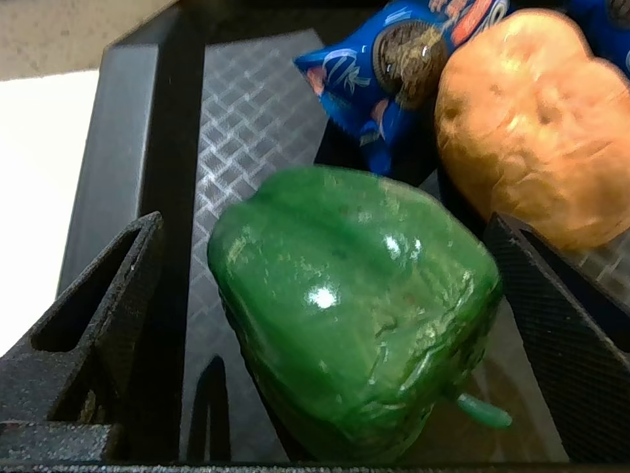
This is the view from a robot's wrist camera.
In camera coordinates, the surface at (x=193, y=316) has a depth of 17 cm.
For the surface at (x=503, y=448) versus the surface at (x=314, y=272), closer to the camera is the surface at (x=314, y=272).
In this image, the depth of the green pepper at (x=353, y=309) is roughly 10 cm.
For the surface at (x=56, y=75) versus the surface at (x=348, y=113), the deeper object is the surface at (x=56, y=75).
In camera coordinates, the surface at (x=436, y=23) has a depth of 15 cm.
